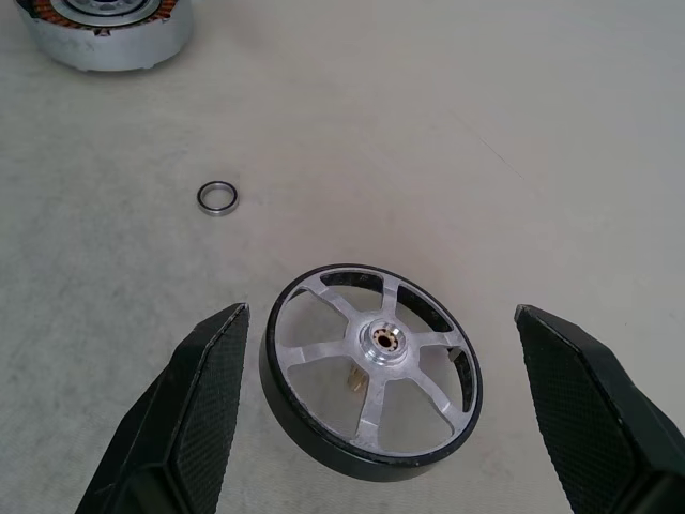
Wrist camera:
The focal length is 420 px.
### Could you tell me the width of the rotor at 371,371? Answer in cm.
Approx. 6.4 centimetres.

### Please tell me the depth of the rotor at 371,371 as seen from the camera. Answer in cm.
Approx. 12.2 centimetres.

